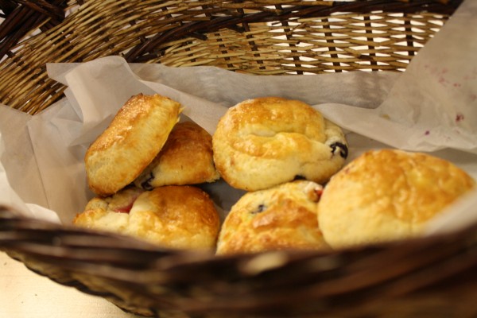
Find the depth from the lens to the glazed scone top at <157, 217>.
41.7 cm
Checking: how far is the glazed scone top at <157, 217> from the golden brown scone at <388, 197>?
13.7 cm
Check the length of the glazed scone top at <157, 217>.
7.9 cm
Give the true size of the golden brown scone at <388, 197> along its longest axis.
6.8 cm
